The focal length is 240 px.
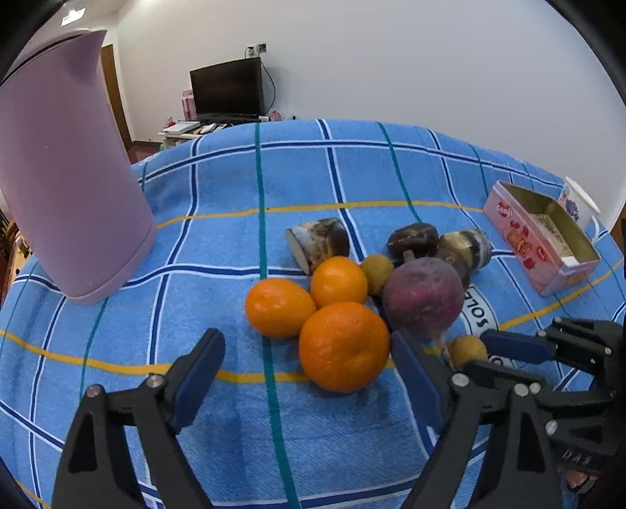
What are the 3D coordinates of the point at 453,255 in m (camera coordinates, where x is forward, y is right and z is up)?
(0.160, 0.114, 0.010)

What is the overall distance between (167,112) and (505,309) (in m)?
3.210

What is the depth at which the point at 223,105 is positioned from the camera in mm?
1446

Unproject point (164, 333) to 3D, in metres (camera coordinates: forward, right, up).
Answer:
(0.129, -0.090, -0.041)

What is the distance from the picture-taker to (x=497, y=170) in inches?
10.34

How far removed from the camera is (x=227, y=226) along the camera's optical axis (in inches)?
8.38

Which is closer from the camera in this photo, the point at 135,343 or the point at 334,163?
the point at 135,343

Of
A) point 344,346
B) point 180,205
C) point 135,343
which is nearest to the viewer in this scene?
point 344,346

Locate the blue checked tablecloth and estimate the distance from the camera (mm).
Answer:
[234, 430], 101 mm

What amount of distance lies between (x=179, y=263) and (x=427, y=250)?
19.4 cm

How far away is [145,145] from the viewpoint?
2.790 meters

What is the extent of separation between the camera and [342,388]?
0.103 meters

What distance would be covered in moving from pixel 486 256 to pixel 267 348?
18.8 centimetres

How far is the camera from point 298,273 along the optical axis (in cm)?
17.7

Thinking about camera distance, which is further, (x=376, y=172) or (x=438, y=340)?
(x=376, y=172)

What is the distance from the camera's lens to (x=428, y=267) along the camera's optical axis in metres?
0.124

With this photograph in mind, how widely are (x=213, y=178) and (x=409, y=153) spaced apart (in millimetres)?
236

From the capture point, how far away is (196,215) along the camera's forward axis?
0.225 meters
